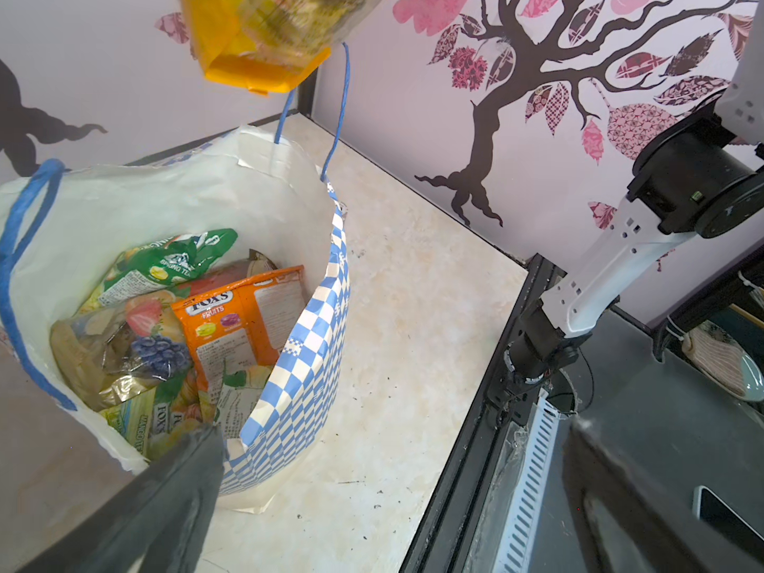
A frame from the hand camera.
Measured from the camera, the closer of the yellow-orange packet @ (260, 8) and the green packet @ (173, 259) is the yellow-orange packet.
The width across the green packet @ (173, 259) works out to 5 cm.
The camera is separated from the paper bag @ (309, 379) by 25 cm.
